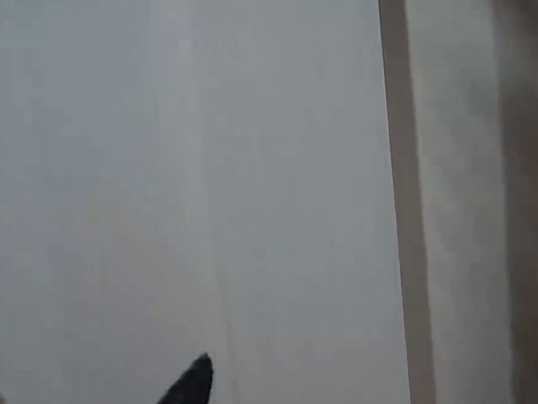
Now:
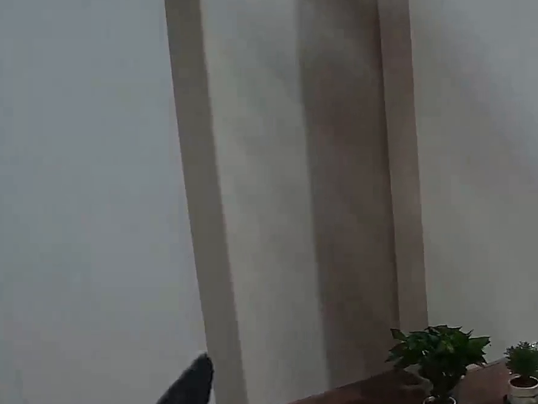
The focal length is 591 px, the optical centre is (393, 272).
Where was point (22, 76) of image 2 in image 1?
[256, 114]
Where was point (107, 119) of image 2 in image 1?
[329, 153]
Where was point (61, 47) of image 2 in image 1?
[290, 87]
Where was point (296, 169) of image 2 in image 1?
[493, 200]
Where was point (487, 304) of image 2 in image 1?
out of view
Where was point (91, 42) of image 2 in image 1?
[317, 83]
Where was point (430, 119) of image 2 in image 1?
out of view
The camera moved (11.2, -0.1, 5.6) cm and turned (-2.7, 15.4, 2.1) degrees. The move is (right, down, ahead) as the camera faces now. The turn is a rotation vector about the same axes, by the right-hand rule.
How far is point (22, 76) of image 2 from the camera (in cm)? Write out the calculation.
Same point in image 1: (256, 114)
Lens distortion: too large to triangulate
Depth by eye ~ 132.6 cm
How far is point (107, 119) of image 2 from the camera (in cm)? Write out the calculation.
Same point in image 1: (329, 153)
Lens distortion: too large to triangulate
Depth by eye ~ 145.3 cm
